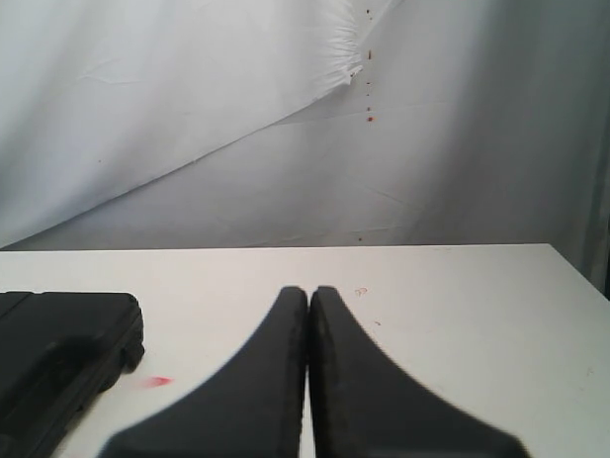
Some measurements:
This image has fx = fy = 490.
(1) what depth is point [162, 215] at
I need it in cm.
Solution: 98.8 cm
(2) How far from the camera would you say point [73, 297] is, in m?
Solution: 0.490 m
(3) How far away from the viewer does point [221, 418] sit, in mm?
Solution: 62 mm
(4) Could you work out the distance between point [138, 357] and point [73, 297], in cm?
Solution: 9.0 cm
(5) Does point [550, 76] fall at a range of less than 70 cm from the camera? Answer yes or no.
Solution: no
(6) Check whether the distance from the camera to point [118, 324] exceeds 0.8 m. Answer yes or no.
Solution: no
